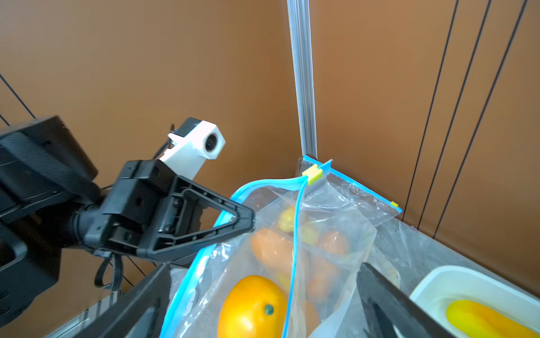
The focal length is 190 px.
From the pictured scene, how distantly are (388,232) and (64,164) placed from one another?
0.634 m

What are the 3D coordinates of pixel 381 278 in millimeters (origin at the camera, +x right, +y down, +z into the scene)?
(51, 46, 82)

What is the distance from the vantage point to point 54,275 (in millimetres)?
169

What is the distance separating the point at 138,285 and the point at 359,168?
2.107 feet

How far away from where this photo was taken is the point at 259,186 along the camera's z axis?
0.559ft

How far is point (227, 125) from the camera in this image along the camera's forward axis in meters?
0.545

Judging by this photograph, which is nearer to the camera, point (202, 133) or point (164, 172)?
point (164, 172)

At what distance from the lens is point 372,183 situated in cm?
58.5

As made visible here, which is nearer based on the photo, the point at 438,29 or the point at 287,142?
the point at 438,29

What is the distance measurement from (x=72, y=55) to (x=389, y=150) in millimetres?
708

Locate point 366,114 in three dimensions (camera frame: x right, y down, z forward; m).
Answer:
(0.276, -0.127, 0.511)

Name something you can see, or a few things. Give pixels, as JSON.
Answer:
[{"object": "smooth orange mango", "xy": [253, 307]}, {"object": "clear zip-top bag", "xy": [344, 204]}, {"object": "small yellow slider", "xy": [312, 174]}]

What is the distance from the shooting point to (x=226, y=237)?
0.518 feet

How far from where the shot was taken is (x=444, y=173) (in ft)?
1.368

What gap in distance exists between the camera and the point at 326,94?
594 mm

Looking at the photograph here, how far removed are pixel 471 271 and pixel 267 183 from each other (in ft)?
1.459

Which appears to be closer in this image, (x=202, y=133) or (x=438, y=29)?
(x=202, y=133)

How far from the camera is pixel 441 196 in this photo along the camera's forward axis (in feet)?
1.442
